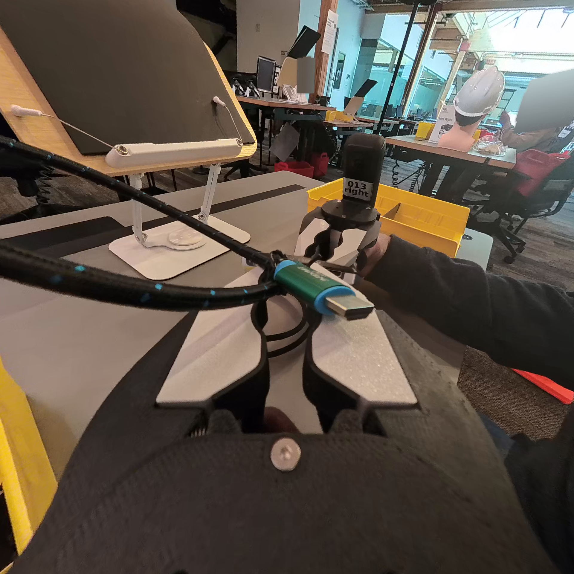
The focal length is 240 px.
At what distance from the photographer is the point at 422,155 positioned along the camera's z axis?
5.255 feet

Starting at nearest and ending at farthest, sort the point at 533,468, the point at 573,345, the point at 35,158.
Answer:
the point at 35,158, the point at 533,468, the point at 573,345

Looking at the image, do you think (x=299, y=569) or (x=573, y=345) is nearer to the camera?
(x=299, y=569)

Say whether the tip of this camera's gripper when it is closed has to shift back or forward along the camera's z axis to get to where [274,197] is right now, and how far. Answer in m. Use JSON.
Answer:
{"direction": "forward", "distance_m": 0.591}

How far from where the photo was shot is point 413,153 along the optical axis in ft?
5.429

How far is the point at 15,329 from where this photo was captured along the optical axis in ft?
0.940

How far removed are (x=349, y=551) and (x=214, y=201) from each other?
0.704 metres

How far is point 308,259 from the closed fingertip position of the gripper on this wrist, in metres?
0.081

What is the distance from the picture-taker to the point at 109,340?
0.289 metres

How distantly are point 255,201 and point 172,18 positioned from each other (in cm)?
36.7

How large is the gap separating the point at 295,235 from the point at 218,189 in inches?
13.27

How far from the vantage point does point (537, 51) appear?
4709 mm

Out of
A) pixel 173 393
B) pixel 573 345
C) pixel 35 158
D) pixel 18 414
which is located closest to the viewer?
pixel 173 393

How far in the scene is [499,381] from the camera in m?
1.154

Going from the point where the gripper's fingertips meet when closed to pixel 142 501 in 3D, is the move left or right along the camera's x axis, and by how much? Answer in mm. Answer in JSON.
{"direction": "left", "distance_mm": 26}

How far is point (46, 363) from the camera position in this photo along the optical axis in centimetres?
25.9

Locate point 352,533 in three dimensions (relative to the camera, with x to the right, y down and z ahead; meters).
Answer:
(0.011, 0.040, 0.039)

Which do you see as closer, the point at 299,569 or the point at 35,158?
the point at 299,569

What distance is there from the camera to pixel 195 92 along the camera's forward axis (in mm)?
394

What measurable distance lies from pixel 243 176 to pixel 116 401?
117.26 inches

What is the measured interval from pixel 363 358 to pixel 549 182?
8.972 ft

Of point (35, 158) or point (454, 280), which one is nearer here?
point (35, 158)

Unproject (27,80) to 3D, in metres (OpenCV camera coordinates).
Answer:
(-0.275, -0.219, 0.255)

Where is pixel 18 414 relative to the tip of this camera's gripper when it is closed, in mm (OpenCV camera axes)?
(-199, 105, 36)

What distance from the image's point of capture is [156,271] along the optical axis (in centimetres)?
39.4

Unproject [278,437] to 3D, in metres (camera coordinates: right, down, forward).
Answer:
(-0.002, 0.032, 0.052)

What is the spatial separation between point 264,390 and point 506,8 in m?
7.707
